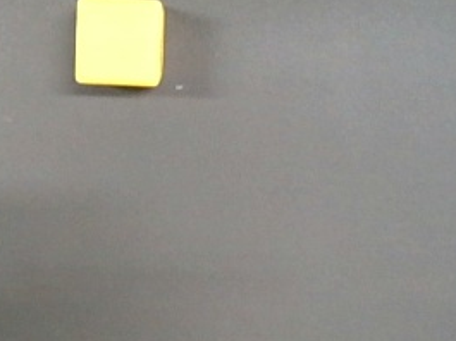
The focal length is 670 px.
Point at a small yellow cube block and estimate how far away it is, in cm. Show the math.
Location: (119, 30)
Edges: (75, 40), (161, 43)
Size in the image = sqrt((161 - 75)^2 + (43 - 40)^2) = 86 px
Physical size: about 5.0 cm
Distance = focal length * physical size / size in the image = 670 * 5.0 / 86 = 39.0 cm
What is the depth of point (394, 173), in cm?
45.0
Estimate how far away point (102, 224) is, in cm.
46.9
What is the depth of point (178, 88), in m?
0.44
